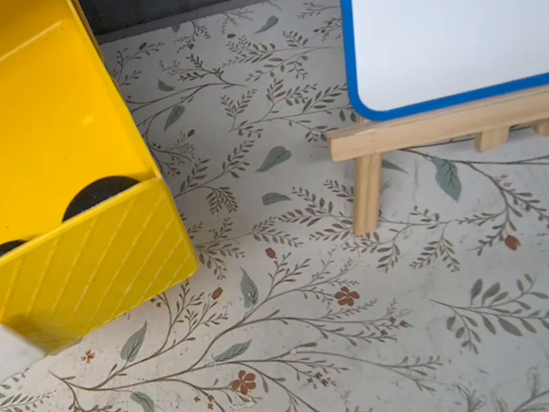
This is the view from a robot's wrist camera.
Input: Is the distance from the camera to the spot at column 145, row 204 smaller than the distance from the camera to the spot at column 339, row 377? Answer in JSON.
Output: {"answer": true}
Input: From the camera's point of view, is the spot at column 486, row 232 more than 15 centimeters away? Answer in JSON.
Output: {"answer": true}
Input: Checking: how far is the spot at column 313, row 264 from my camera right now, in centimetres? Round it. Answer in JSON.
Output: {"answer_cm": 37}
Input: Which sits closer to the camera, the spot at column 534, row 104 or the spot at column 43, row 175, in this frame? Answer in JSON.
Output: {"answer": "spot at column 43, row 175"}
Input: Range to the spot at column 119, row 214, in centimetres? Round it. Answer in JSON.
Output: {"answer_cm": 15}
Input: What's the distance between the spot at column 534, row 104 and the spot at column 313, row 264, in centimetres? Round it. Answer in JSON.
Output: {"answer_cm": 15}
